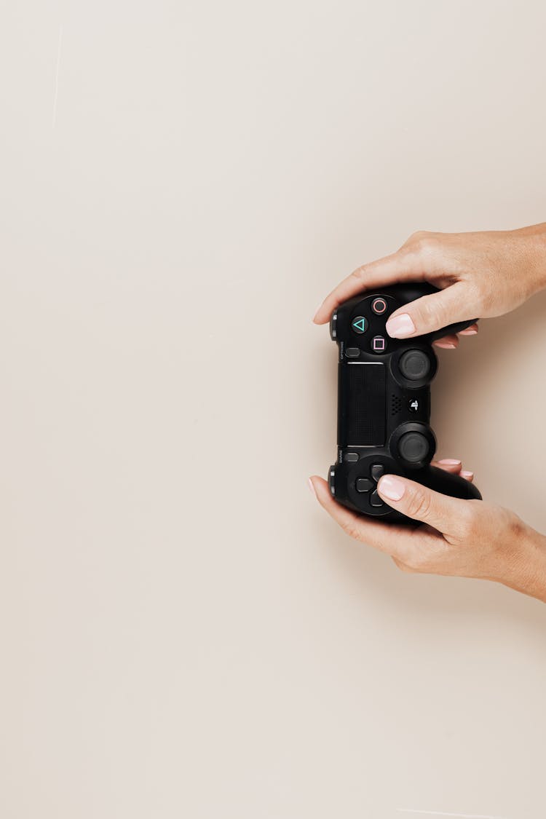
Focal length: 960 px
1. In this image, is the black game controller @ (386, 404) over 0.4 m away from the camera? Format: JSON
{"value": true}
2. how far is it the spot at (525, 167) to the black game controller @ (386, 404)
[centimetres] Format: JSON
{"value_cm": 22.1}
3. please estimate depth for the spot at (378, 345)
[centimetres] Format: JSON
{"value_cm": 66.7}
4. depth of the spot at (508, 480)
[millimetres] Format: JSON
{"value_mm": 732}
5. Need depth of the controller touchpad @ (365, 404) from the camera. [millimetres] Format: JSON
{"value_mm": 673}
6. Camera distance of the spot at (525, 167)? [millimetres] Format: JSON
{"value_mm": 730}
